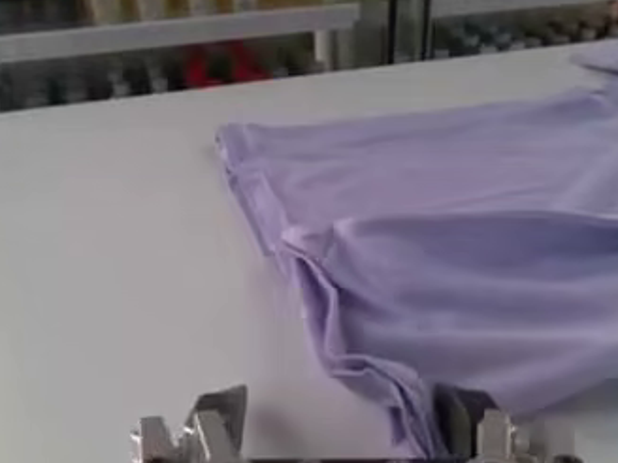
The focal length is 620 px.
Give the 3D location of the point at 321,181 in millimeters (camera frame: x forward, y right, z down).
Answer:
(387, 7, -31)

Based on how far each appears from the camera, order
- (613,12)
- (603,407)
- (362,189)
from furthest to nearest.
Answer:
(613,12) → (362,189) → (603,407)

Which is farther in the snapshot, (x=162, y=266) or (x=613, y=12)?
(x=613, y=12)

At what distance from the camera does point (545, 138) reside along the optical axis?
441mm

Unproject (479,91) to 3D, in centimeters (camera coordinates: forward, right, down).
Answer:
(51.4, 13.9, -11.4)

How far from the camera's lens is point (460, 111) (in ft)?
1.527

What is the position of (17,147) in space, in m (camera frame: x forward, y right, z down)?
(0.432, -0.203, -0.058)

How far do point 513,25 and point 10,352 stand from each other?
1.336 m

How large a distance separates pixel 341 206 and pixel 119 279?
0.433ft

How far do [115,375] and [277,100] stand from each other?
11.87 inches

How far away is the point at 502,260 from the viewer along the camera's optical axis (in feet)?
1.008

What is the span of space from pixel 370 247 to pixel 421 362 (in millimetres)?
64

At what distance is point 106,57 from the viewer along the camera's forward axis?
3.761ft

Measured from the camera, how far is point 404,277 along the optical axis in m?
0.286

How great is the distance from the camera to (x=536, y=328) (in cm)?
27.1

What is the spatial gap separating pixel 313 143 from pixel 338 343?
20.4 cm

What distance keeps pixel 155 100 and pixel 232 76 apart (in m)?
0.644

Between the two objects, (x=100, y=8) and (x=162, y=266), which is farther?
(x=100, y=8)

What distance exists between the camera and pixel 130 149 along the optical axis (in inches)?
16.87

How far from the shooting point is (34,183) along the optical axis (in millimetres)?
391

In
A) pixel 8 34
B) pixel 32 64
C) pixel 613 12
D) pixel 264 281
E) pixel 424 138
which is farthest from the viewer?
pixel 613 12

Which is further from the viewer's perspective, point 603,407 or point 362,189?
point 362,189

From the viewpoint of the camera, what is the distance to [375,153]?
41.9 cm
